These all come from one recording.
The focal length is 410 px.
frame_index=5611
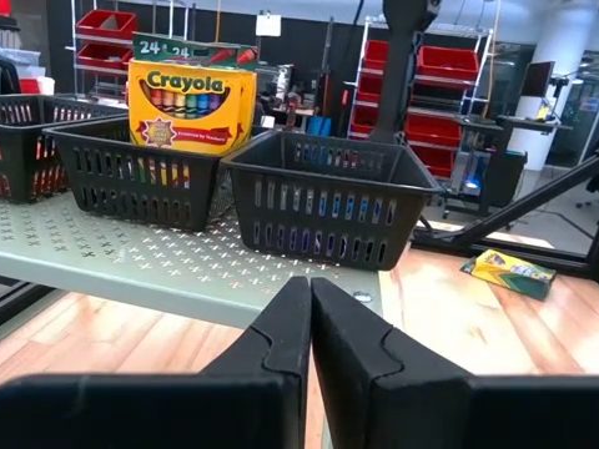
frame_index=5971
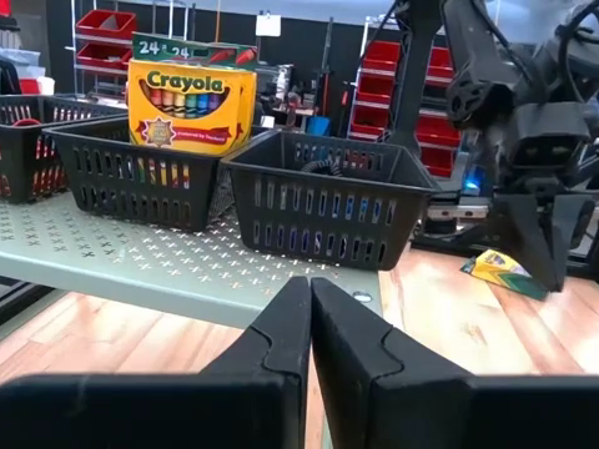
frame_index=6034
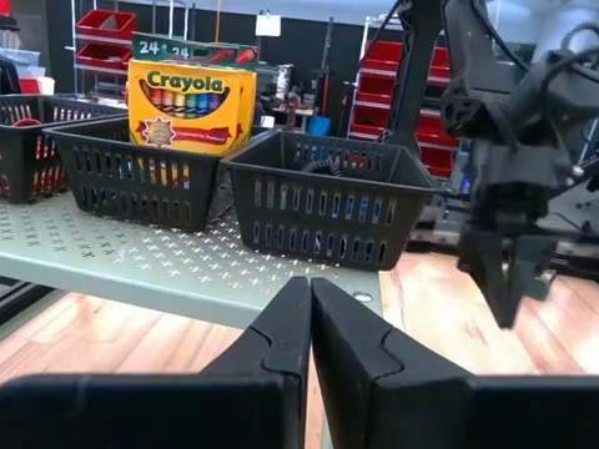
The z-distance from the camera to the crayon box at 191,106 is 0.9 feet.
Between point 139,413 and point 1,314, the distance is 1.4 feet.
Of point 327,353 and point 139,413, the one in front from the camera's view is point 139,413.
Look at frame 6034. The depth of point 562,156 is 1.1 feet.
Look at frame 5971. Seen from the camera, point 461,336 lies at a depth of 1.5 feet.
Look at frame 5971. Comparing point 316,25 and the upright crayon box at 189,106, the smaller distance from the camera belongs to the upright crayon box at 189,106.
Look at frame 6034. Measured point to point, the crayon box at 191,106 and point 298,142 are 0.3 feet apart.
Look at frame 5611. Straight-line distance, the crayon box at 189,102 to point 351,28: 14.7 feet.
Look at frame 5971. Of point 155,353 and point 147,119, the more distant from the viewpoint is point 155,353.
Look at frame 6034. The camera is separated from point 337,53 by 12.3 feet.
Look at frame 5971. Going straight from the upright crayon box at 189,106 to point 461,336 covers 1.3 feet.
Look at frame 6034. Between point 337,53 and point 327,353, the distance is 13.2 feet.
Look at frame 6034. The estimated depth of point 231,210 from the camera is 0.9 feet.
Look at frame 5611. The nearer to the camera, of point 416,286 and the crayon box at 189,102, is the crayon box at 189,102.
